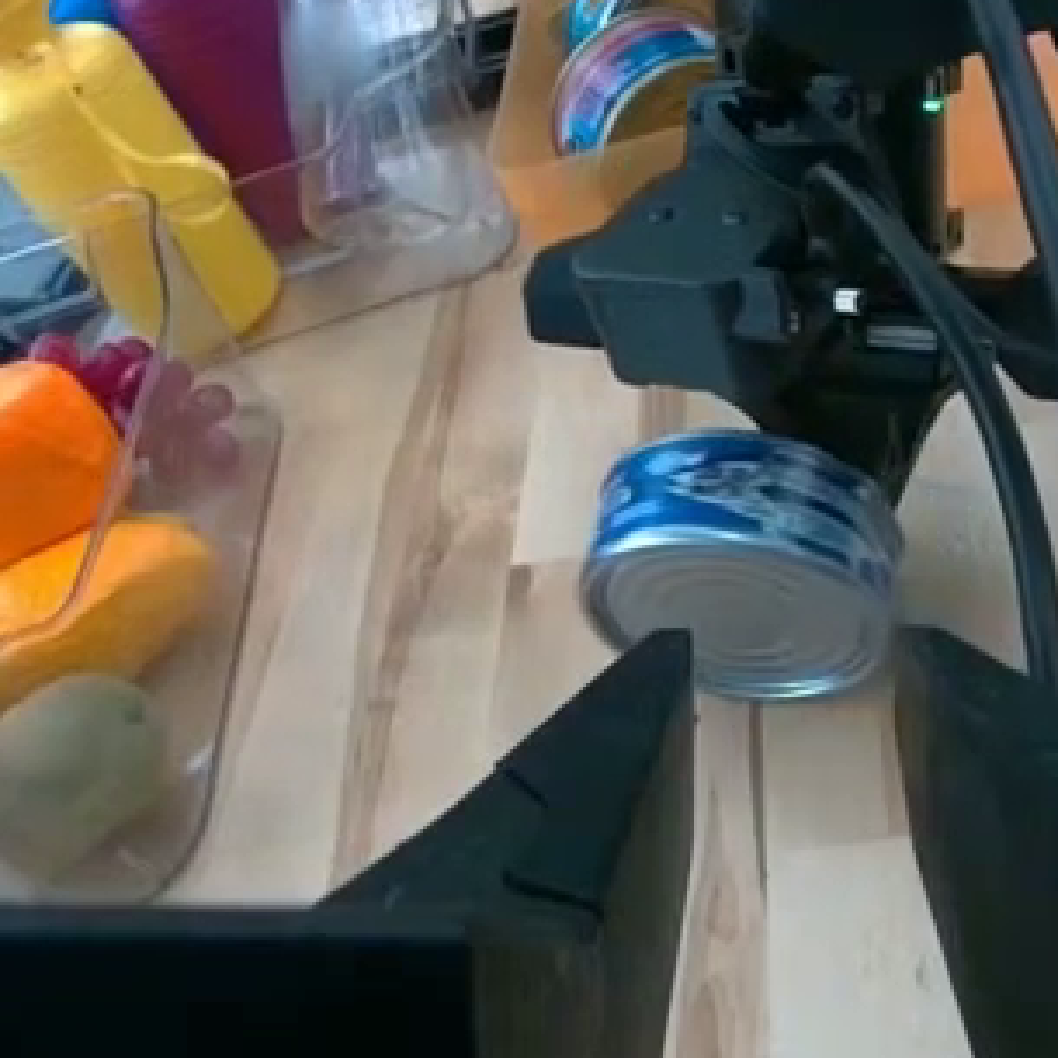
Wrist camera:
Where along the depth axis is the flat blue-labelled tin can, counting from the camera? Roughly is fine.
Roughly 27 centimeters
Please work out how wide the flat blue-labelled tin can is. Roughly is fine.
Roughly 8 centimeters
